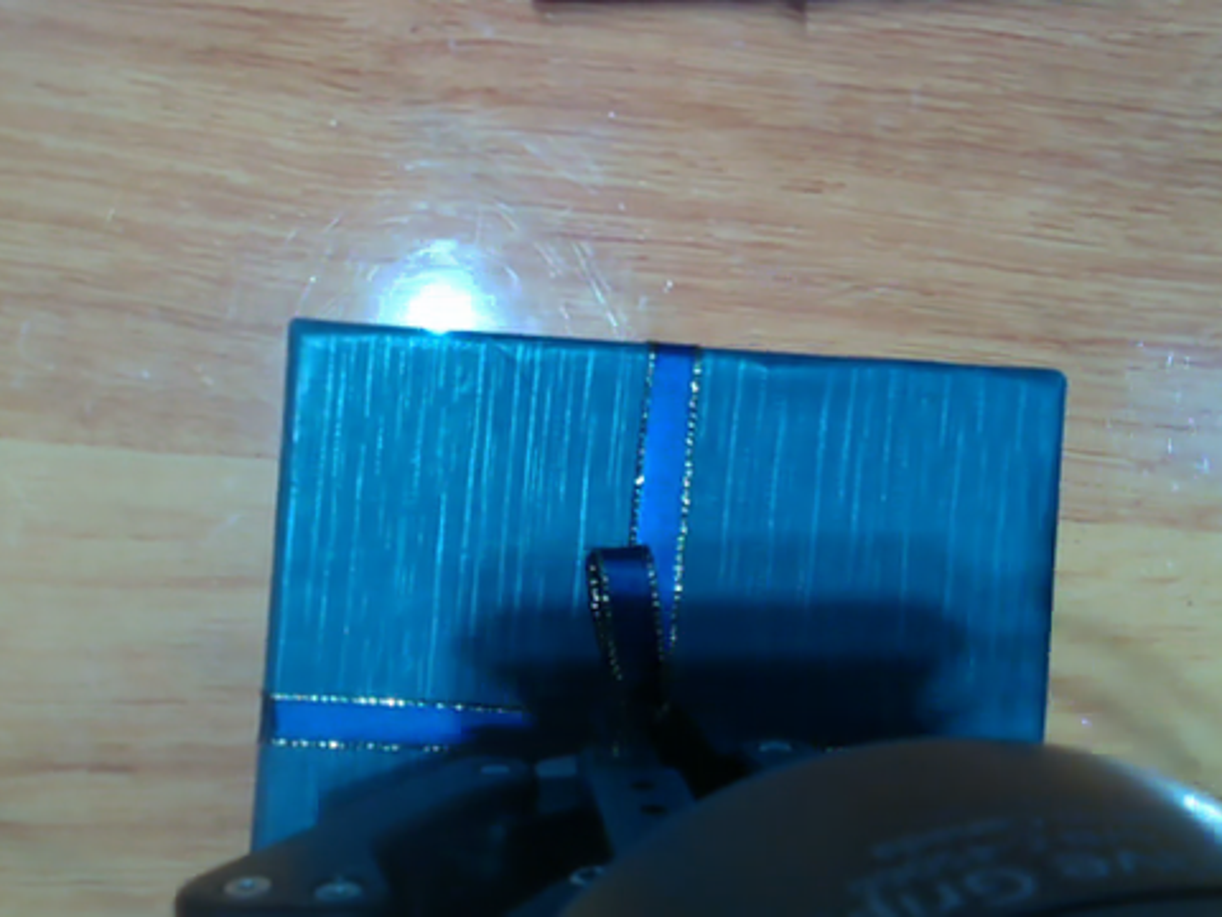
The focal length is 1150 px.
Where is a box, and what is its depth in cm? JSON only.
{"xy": [828, 485], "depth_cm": 22.6}
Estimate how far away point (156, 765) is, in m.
0.302
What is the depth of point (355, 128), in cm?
30.7
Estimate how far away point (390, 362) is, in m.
0.228
